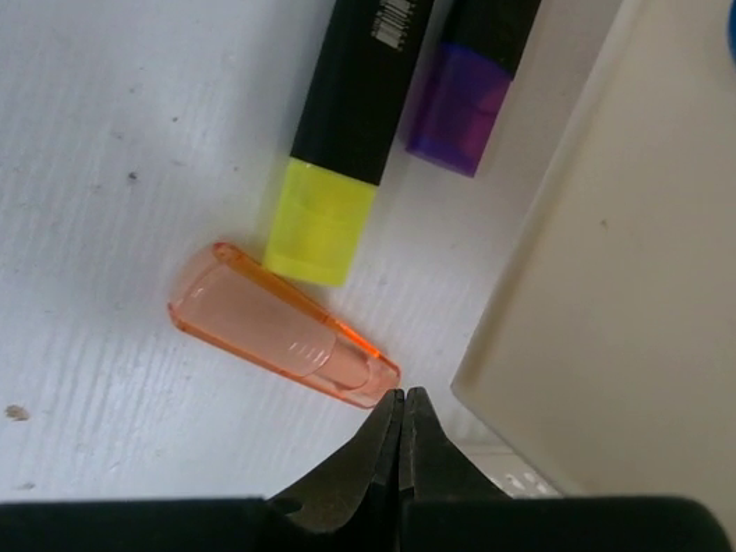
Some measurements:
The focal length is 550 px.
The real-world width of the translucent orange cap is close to 25 millimetres.
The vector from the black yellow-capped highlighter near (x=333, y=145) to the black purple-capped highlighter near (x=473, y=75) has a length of 47 millimetres.
